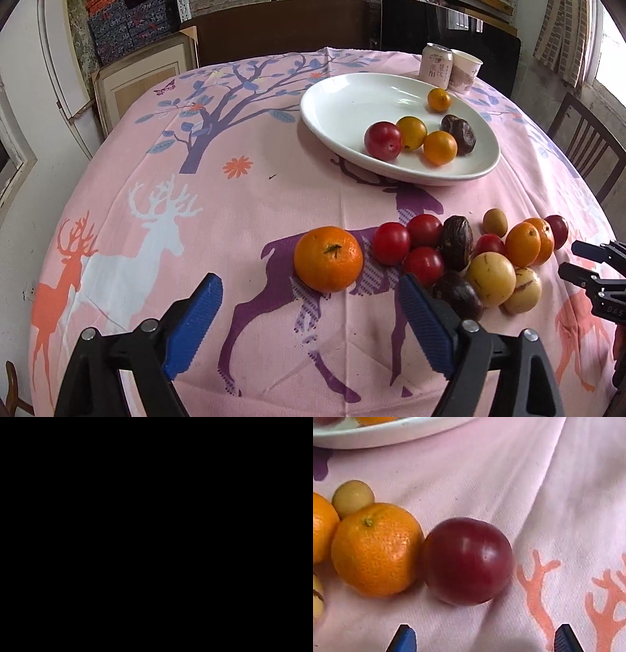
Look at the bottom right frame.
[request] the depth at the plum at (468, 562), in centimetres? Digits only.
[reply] 12.2
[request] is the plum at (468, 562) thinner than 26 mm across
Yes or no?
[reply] no
